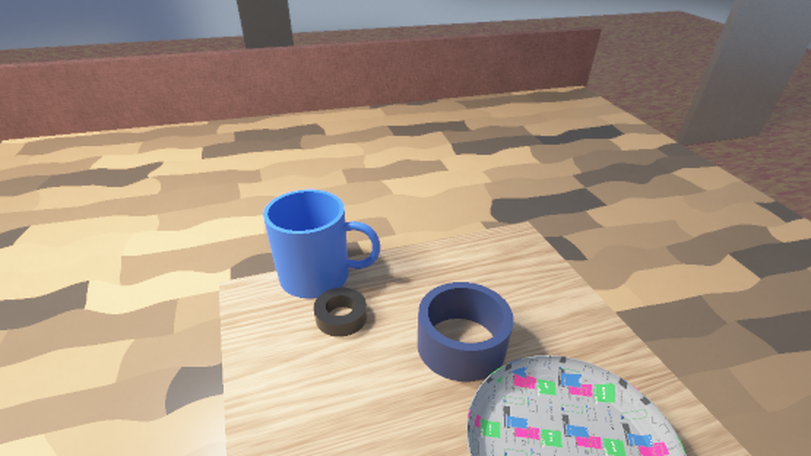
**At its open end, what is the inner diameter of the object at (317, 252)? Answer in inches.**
3.1

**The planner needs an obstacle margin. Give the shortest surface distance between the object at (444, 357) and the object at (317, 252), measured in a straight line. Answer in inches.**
3.4

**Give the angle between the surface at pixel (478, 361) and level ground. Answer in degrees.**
90

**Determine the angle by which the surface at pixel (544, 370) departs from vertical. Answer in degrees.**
49

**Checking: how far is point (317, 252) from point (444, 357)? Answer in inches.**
7.0

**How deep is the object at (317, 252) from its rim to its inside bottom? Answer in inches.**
3.7

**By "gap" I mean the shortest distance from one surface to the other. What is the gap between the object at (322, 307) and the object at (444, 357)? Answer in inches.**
2.4

